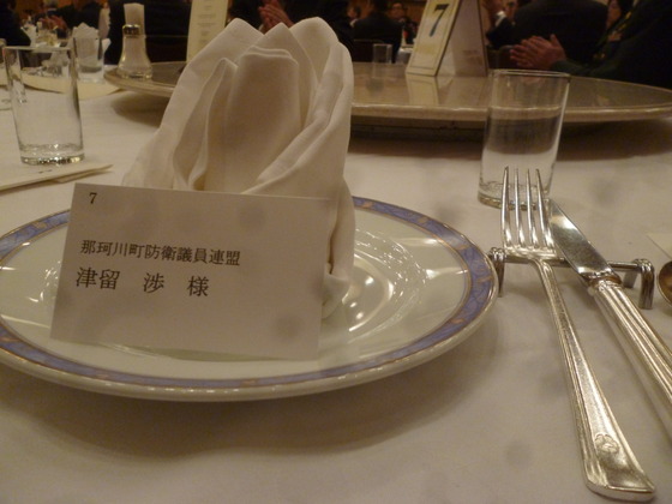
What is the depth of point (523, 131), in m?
0.395
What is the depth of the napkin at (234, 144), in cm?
23.4
